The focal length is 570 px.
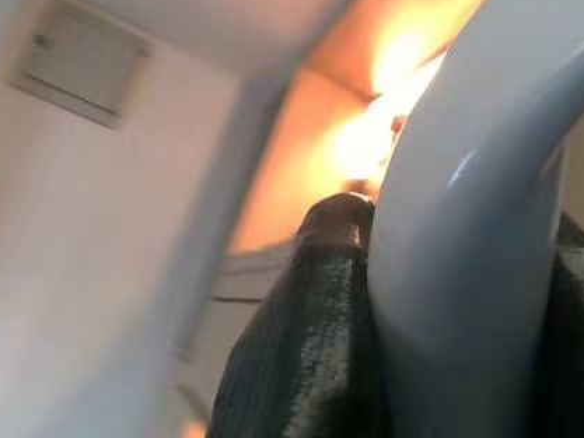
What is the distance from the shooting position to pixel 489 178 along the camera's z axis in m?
0.054

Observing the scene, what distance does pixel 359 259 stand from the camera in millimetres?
68

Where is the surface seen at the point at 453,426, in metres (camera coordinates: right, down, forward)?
(0.018, 0.024, 0.064)

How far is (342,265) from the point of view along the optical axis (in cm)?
6.7

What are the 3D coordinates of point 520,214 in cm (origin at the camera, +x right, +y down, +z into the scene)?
(2.3, 0.0, 5.5)

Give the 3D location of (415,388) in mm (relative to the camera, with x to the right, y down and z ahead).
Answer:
(14, 19, 63)

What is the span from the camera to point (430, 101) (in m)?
0.064

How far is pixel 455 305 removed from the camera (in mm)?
58

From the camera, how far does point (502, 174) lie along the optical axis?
0.175ft

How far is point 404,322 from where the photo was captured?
6.1 cm

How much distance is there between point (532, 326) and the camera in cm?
6.1

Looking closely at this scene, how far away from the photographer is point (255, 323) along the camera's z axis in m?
0.064
